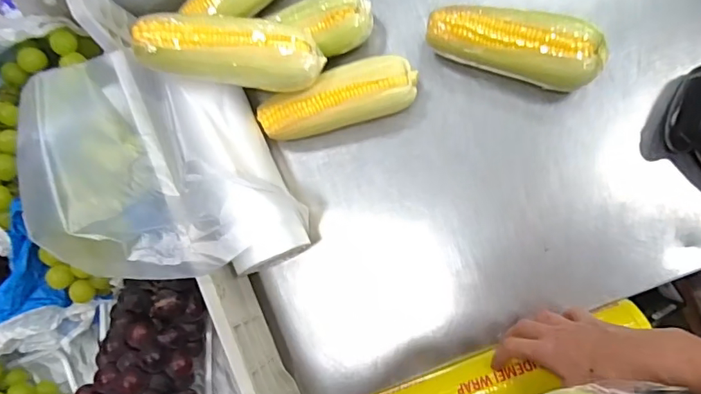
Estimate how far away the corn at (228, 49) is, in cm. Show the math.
Opposite edges: (130, 30), (323, 67)
Actual size ≈ 19.6 cm
Size in the image = √((323 - 130)² + (67 - 30)²) = 197 px
Focal length ≈ 500 px
Depth = focal length · actual size / size in the image = 500 · 19.6 / 197 = 49.7 cm
